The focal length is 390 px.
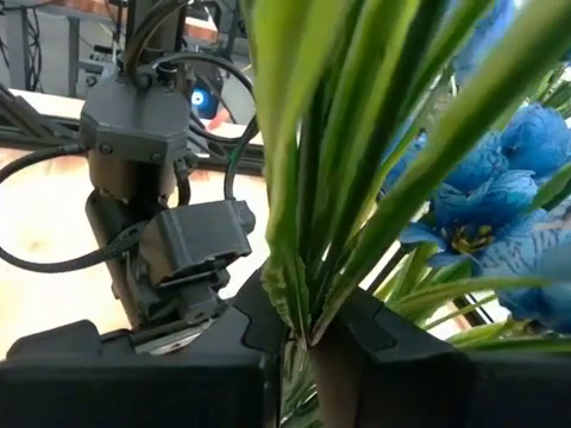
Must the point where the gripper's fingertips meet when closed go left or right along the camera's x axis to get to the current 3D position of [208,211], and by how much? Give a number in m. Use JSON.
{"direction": "left", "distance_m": 0.046}

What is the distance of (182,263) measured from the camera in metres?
0.191

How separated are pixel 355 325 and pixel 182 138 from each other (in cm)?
18.0

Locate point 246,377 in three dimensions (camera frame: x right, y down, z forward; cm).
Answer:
(-0.3, 1.4, 3.4)

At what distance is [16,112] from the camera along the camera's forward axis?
1.493ft

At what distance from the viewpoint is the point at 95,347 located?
0.183m

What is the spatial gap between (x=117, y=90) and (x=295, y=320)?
0.645 feet

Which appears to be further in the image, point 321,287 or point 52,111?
point 52,111

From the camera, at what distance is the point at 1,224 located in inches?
14.63

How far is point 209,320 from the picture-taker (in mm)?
235

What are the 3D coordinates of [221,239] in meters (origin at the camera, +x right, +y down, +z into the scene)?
(-0.034, 0.014, 0.205)

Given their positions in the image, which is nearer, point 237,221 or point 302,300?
point 302,300

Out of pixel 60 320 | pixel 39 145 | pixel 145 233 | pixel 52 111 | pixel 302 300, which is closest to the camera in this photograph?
pixel 302 300

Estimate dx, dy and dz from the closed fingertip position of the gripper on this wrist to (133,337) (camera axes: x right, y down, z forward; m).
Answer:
(-0.088, 0.050, 0.098)

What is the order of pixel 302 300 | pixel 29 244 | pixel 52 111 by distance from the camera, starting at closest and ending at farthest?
1. pixel 302 300
2. pixel 29 244
3. pixel 52 111

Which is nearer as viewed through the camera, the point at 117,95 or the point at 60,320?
the point at 117,95

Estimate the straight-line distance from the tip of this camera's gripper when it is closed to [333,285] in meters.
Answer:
0.030

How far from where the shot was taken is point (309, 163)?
7.0 centimetres

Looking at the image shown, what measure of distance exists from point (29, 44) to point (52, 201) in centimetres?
130.9

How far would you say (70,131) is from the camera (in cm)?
50.7

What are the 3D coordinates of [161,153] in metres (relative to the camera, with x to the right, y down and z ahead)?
(-0.071, -0.034, 0.215)

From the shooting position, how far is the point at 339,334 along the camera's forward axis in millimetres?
71

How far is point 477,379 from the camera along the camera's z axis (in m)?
0.035

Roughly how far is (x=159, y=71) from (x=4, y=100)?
339 millimetres

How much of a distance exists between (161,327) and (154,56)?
16.9 centimetres

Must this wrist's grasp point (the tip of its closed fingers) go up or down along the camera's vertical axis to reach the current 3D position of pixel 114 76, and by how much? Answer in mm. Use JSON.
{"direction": "up", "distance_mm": 101}

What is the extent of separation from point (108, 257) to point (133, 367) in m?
0.220
